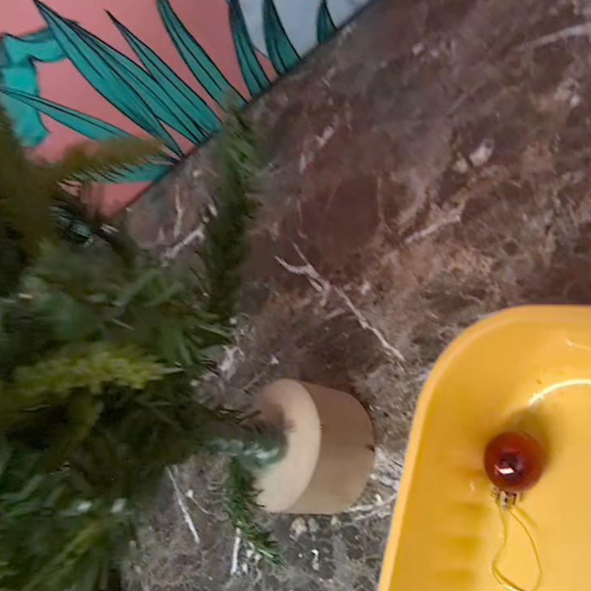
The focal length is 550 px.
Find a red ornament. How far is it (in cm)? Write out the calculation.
Position in the image: (512, 459)
Edges: (483, 462), (544, 462)
Size in the image = 544 − 483 = 61 px
Real size ≈ 2.7 cm
Distance = focal length × real size / size in the image = 550 × 2.7 / 61 = 24.3 cm
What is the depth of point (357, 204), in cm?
40.4
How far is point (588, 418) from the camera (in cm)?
25.5
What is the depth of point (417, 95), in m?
0.383
